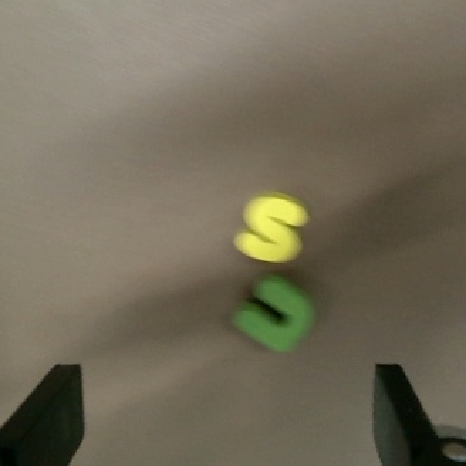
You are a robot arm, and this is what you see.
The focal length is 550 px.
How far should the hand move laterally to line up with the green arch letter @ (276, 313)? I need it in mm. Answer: 15 mm to the right.
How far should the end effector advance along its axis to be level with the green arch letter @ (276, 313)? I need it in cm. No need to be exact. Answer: 5 cm.
